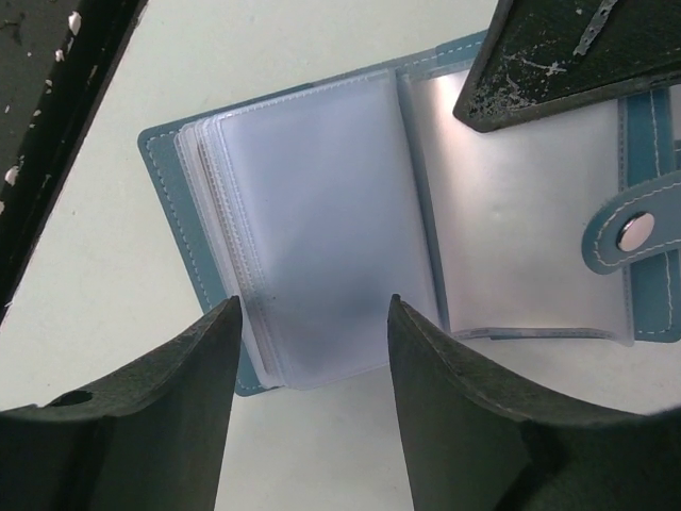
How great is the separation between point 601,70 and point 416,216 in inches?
2.47

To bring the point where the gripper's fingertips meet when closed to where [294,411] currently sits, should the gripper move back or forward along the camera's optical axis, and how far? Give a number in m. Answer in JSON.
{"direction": "forward", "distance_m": 0.038}

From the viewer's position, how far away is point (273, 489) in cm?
19.8

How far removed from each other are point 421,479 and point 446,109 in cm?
10.7

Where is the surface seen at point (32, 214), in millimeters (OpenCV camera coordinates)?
(-107, -14, 153)

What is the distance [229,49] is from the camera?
0.14 metres

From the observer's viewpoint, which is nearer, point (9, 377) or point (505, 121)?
point (505, 121)

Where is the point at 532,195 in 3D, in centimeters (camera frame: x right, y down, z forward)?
(6.0, -1.9, 14.7)

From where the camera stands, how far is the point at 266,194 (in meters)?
0.13

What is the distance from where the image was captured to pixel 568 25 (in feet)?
0.37

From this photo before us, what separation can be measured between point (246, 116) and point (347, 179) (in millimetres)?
35

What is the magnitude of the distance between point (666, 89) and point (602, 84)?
0.02 m

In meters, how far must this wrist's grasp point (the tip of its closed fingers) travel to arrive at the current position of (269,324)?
0.01

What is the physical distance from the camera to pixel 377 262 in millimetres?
149

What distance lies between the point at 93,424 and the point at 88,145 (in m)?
0.13

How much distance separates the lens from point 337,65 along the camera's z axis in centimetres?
14.8

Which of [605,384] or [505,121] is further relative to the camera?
[605,384]

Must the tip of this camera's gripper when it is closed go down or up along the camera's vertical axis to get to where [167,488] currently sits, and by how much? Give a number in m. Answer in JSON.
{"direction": "down", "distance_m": 0.022}

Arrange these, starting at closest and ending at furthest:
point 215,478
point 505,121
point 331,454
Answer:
1. point 215,478
2. point 505,121
3. point 331,454

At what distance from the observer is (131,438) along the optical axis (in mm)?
60

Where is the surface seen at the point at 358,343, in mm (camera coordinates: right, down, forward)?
(6, 30, 157)

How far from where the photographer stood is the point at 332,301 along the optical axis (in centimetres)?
15.1

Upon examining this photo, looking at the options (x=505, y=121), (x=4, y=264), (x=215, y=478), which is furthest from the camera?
(x=4, y=264)

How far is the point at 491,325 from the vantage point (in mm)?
169

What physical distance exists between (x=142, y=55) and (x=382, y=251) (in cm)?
9.9

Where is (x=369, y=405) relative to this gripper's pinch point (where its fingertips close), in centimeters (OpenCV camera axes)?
(2.1, 4.4, 4.0)

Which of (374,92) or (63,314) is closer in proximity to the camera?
(374,92)
